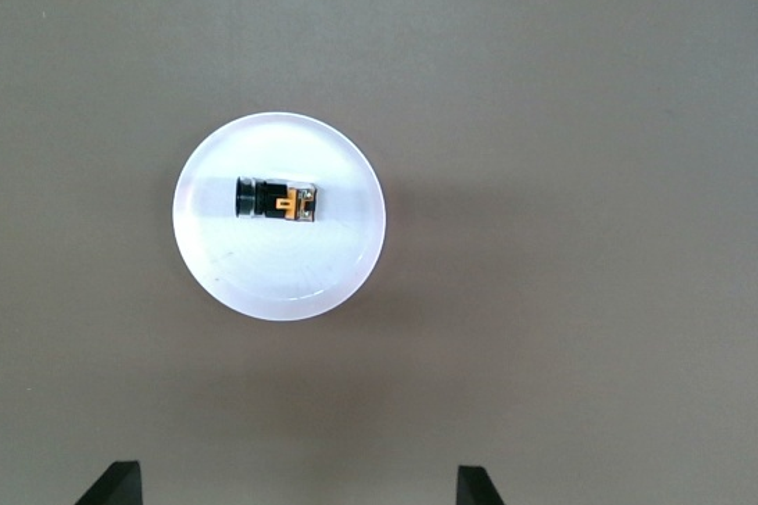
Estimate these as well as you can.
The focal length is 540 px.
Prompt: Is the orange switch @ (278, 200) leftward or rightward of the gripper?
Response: left

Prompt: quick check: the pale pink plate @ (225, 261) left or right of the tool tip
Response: left

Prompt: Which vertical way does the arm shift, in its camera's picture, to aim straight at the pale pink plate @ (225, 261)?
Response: up

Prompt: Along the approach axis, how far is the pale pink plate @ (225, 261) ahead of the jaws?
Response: 34.1 centimeters

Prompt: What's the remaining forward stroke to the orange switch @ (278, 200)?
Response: 29.3 centimeters

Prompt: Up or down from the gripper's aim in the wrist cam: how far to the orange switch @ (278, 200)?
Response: up 9.5 centimeters

